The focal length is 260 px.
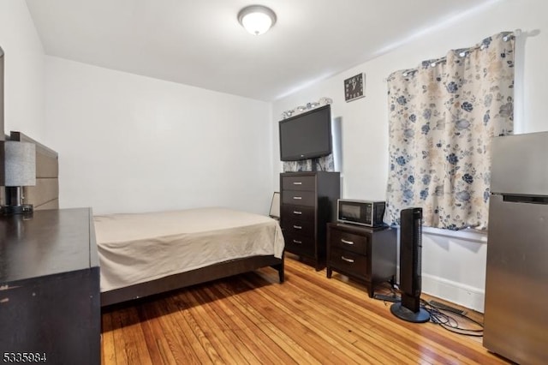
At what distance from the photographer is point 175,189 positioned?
3848 millimetres

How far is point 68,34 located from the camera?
2.55 metres

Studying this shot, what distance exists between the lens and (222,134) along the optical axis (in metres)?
4.29

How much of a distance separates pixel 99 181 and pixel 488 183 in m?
4.16

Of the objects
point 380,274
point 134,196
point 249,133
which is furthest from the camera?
point 249,133

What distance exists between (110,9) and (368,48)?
8.28 ft

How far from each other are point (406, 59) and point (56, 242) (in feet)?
10.6

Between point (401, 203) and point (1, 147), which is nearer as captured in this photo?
point (1, 147)

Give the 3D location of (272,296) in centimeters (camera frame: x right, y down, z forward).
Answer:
(-1, 111, 249)

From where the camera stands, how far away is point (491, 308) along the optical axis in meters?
1.65

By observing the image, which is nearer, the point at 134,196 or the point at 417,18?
the point at 417,18

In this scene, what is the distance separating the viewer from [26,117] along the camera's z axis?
2240 millimetres

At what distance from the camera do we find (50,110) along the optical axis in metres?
3.03

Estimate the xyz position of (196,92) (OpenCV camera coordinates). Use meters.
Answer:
(-1.22, -1.41, 4.02)

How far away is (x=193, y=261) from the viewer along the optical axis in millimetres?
2244

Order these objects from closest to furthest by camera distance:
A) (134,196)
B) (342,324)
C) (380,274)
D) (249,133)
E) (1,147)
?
(1,147) < (342,324) < (380,274) < (134,196) < (249,133)

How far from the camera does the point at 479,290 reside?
7.13ft

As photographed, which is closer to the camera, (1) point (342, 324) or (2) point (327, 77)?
(1) point (342, 324)

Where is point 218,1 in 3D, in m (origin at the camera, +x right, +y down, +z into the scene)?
(-0.44, -1.45, 2.05)

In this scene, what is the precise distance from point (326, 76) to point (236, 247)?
2653 mm

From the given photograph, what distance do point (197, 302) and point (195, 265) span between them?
402mm

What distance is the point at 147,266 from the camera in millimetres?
2027

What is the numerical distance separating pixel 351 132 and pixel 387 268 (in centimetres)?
169
